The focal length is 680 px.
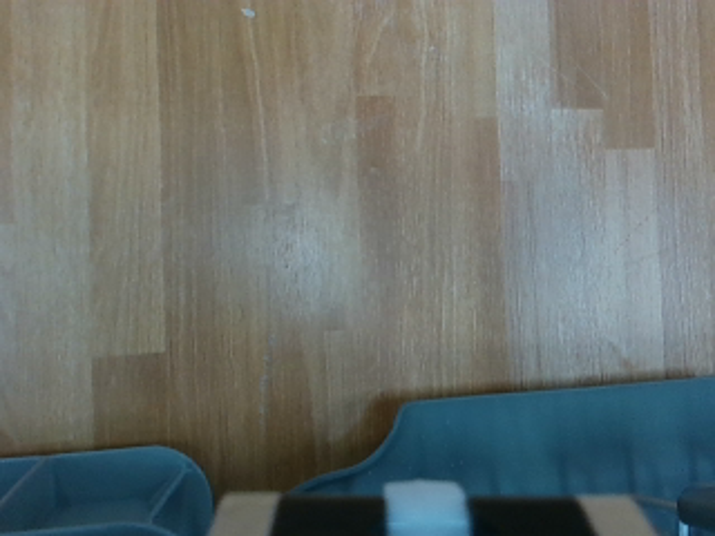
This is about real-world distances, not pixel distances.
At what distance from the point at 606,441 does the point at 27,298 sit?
24.1 cm

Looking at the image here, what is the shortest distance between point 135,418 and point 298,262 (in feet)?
0.291

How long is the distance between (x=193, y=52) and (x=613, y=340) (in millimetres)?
225

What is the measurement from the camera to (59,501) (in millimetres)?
250

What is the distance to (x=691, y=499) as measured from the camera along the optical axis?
217 mm

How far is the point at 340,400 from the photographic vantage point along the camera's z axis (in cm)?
28.8

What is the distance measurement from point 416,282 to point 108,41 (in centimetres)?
15.9

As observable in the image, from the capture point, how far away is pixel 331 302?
289 mm

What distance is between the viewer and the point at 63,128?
0.268m

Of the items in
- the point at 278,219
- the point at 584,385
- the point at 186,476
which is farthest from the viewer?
the point at 584,385

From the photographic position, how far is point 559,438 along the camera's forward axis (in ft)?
0.943

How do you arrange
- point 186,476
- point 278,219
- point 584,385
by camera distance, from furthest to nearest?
point 584,385, point 278,219, point 186,476

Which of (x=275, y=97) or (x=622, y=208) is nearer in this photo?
(x=275, y=97)

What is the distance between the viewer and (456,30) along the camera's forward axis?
308 millimetres

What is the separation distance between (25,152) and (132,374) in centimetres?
9.4

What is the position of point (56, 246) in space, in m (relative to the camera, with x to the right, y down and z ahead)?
(-0.120, -0.008, 0.265)

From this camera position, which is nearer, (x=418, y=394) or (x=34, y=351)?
(x=34, y=351)

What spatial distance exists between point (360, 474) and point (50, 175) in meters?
0.166

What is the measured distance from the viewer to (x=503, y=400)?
283mm

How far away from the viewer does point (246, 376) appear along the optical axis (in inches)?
11.00

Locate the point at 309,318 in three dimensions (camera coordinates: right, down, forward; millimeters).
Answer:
(-25, 22, 287)

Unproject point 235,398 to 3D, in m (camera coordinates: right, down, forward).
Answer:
(-0.054, 0.054, 0.278)

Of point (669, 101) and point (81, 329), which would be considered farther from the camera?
point (669, 101)
